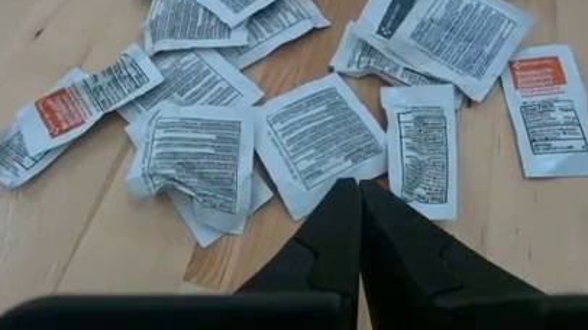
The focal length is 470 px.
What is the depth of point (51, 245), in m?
0.176
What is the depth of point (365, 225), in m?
0.084
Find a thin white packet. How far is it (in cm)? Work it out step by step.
Location: (417, 106)
Endpoints: (388, 154), (456, 151)
Apparent span = sqrt((456 - 388)^2 + (154 - 151)^2) = 68 px
True span: about 2.8 cm
Depth = focal length * true span / apparent span = 470 * 2.8 / 68 = 19.4 cm
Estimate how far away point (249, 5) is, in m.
0.228
